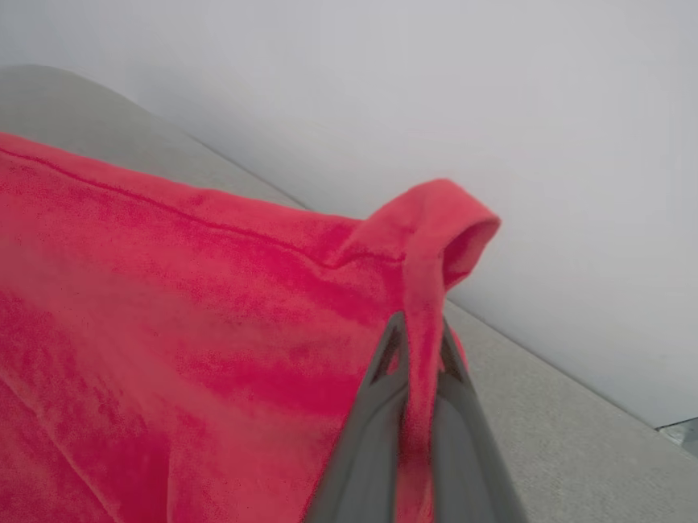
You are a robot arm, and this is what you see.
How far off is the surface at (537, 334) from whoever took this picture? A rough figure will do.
19 inches
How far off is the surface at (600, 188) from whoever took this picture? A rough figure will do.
13 inches
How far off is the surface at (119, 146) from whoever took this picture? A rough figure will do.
18 inches
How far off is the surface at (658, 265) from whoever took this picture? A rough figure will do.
14 inches
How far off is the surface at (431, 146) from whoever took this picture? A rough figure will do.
16 inches
